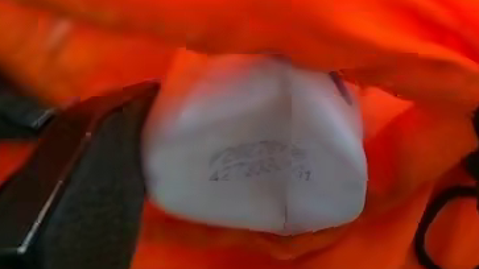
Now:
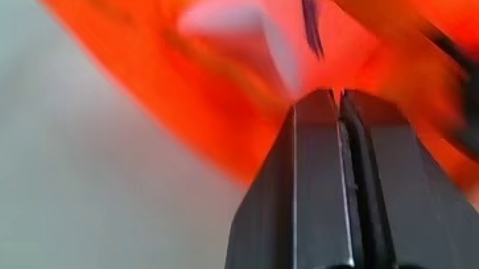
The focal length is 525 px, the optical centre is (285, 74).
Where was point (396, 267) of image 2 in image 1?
on the gripper
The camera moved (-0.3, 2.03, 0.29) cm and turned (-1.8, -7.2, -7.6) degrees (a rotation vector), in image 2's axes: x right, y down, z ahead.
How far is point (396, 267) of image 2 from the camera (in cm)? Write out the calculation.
Same point in image 1: it moves with the camera, so can't triangulate
Depth ≈ 5.7 cm
